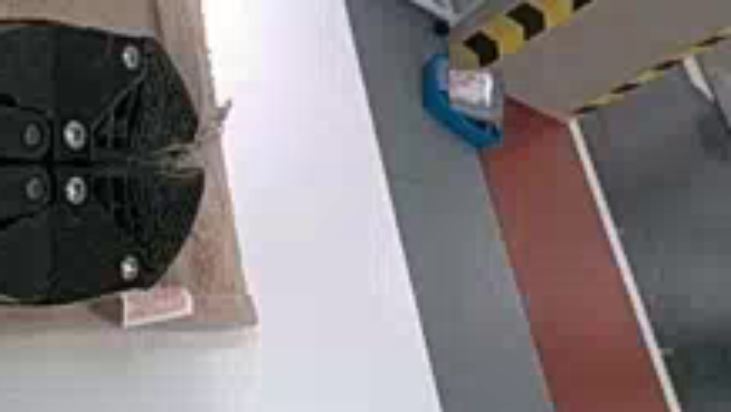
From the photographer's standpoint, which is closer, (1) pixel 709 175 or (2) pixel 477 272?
(2) pixel 477 272

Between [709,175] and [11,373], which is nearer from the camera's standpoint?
[11,373]

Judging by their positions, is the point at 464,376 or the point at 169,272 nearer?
the point at 169,272

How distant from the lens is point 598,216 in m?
2.889

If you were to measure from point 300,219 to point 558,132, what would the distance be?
2687mm

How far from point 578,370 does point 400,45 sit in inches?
45.36

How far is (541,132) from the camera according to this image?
280.3 centimetres

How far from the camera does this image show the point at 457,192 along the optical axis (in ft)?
7.025

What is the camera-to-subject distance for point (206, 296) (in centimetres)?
31.9

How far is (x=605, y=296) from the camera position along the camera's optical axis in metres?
2.621

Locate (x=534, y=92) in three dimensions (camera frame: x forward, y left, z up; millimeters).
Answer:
(2696, -645, 434)

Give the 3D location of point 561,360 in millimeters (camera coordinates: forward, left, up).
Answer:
(2185, -597, -466)

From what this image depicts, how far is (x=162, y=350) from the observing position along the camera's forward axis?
302 mm

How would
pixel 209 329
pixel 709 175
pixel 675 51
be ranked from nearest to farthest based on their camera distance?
pixel 209 329 < pixel 675 51 < pixel 709 175

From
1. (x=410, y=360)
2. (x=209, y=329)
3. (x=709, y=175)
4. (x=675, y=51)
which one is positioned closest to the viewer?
(x=209, y=329)

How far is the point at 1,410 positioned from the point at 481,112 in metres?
2.045

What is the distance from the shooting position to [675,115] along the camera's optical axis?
4670mm

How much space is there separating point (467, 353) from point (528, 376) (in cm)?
26.9

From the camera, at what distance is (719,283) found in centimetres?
378.5

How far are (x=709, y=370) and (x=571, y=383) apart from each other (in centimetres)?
129.7

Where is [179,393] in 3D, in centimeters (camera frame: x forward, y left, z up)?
(30.0, 7.2, -7.3)

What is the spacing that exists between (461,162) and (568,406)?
2.581 feet

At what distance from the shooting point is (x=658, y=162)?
3.872 m
